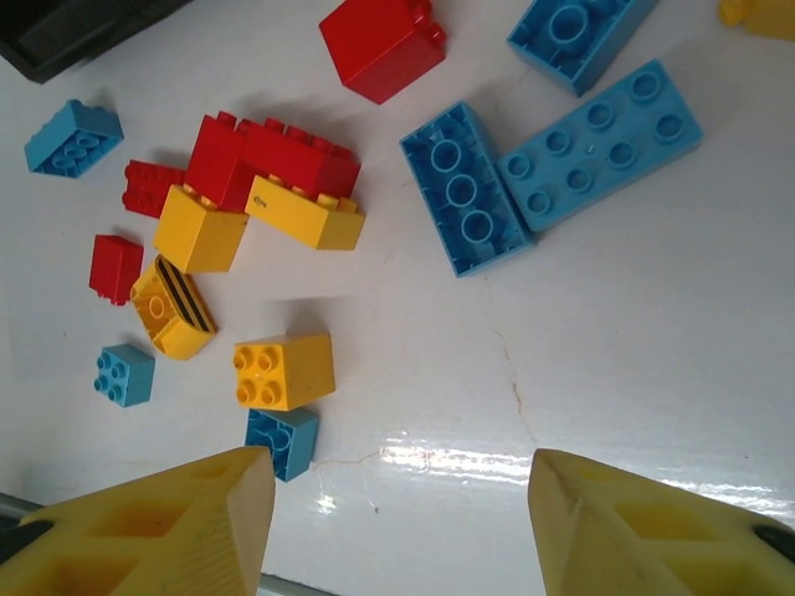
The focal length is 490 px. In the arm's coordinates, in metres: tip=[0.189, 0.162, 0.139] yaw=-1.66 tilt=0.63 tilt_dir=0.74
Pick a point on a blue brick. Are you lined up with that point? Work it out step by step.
Blue brick: at (451, 155)
Going straight down, the gripper lands at: (542, 363)
Gap right in the picture ≈ -0.036 m
Gap up in the picture ≈ 0.088 m
Picture right, in the arm's axes = (cos(yaw), sin(yaw)) = (cos(-1.66), sin(-1.66)) = (-0.089, -0.996)
Picture up, in the arm's axes = (-sin(yaw), cos(yaw)) = (0.996, -0.089)
Move = gap right × picture right + gap up × picture up = -0.036 × (-0.089, -0.996) + 0.088 × (0.996, -0.089) = (0.091, 0.028) m
Target = tip + move = (0.189, 0.162) + (0.091, 0.028) = (0.280, 0.190) m
Length of the move = √(0.091² + 0.028²) = 0.095 m
Lined up (within 0.02 m)? 0.095 ≥ 0.02, so no
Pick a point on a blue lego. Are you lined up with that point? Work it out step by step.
Blue lego: at (81, 135)
Going straight down, the gripper lands at: (542, 363)
Gap right in the picture ≈ -0.292 m
Gap up in the picture ≈ 0.126 m
Picture right, in the arm's axes = (cos(yaw), sin(yaw)) = (cos(-1.66), sin(-1.66)) = (-0.089, -0.996)
Picture up, in the arm's axes = (-sin(yaw), cos(yaw)) = (0.996, -0.089)
Move = gap right × picture right + gap up × picture up = -0.292 × (-0.089, -0.996) + 0.126 × (0.996, -0.089) = (0.151, 0.280) m
Target = tip + move = (0.189, 0.162) + (0.151, 0.280) = (0.340, 0.442) m
Length of the move = √(0.151² + 0.280²) = 0.318 m
Lined up (within 0.02 m)? 0.318 ≥ 0.02, so no
